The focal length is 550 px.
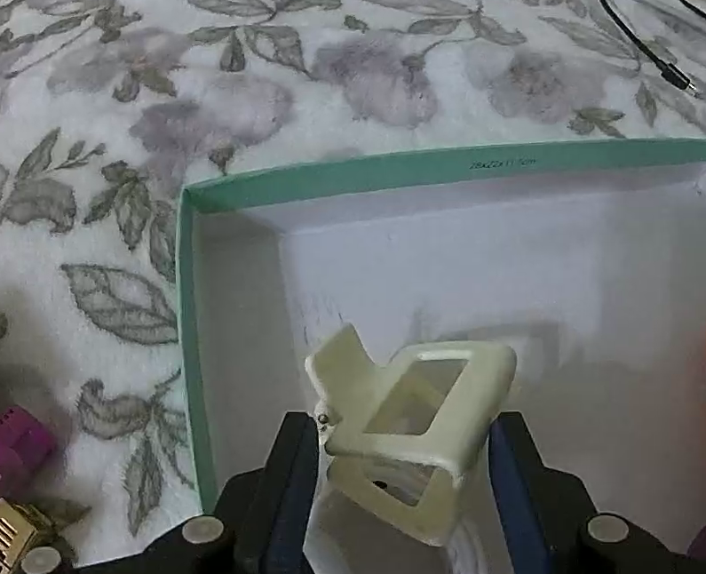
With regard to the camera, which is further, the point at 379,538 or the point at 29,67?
the point at 29,67

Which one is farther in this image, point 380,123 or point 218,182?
point 380,123

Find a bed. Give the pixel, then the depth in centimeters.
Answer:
(45, 104), 22.9 centimeters

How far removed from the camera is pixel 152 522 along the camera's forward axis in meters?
0.147

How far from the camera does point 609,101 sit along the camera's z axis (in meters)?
0.251

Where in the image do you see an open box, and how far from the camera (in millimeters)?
[189, 299], 155 millimeters

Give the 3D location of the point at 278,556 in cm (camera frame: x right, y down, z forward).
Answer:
(-1.3, 4.3, 8.0)

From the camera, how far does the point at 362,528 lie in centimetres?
14.9

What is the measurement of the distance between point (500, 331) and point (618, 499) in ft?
0.233

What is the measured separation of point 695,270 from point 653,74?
14.3 cm

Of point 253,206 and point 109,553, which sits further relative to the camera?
point 253,206

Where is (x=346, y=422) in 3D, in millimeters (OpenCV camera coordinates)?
(-2, 33, 131)

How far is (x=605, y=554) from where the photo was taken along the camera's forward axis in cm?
6.8

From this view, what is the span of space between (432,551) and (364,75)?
0.202 metres

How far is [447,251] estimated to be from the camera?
0.645 feet

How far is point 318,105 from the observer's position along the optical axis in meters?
0.232

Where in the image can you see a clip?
(410, 424)

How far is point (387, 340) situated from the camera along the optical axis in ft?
0.586

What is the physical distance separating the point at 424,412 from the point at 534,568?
6.2cm

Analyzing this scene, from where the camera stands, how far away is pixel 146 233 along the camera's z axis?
196mm
